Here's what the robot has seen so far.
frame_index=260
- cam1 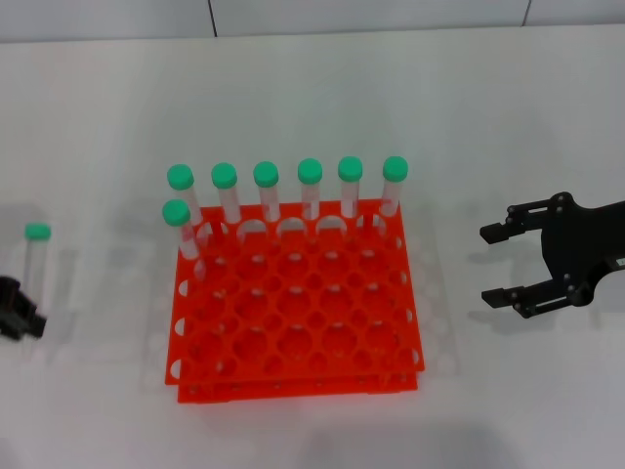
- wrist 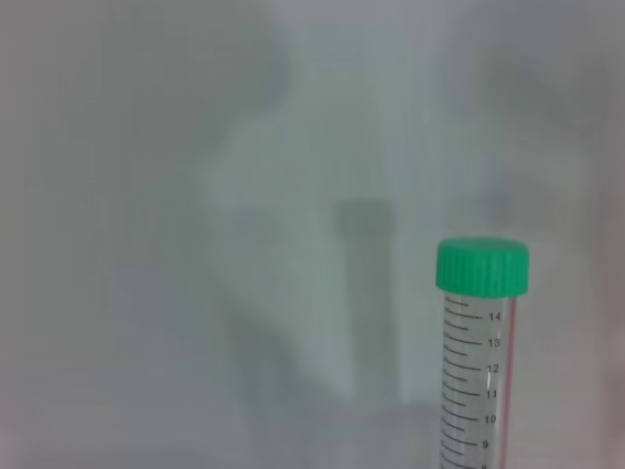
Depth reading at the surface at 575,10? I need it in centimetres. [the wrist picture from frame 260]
Approximately 25.7 centimetres.
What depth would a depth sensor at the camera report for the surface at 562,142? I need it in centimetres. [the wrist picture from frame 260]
Approximately 25.2 centimetres.
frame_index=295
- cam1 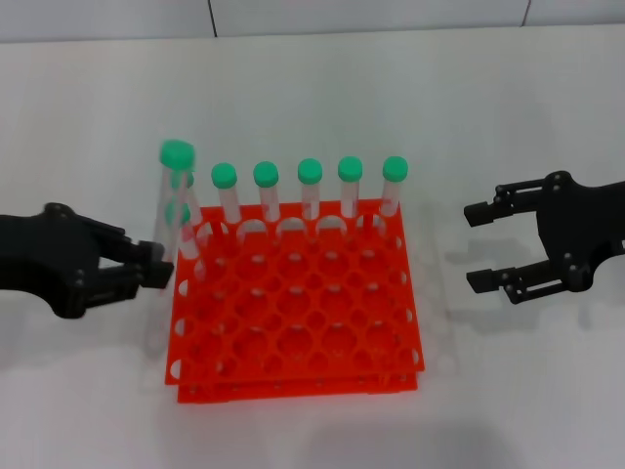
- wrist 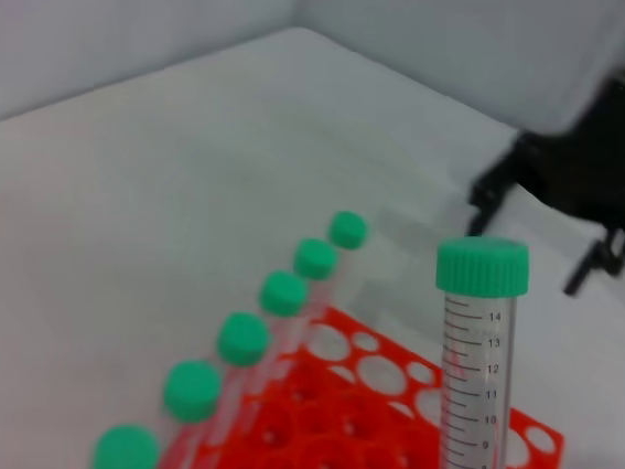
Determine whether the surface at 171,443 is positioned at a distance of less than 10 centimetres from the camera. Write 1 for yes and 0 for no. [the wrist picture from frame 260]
0
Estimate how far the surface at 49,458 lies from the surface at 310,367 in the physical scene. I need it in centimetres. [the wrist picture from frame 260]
Approximately 8.1 centimetres.
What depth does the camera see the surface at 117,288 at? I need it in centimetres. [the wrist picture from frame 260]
Approximately 19.7 centimetres.
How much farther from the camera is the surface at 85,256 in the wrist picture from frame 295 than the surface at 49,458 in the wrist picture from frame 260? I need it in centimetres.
26.7 centimetres.
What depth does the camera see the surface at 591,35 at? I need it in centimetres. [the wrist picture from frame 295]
Approximately 82.3 centimetres.
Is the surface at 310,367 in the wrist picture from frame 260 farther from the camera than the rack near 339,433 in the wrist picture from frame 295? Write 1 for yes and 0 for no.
0
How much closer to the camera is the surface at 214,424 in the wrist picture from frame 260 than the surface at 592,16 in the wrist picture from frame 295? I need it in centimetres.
61.2 centimetres.
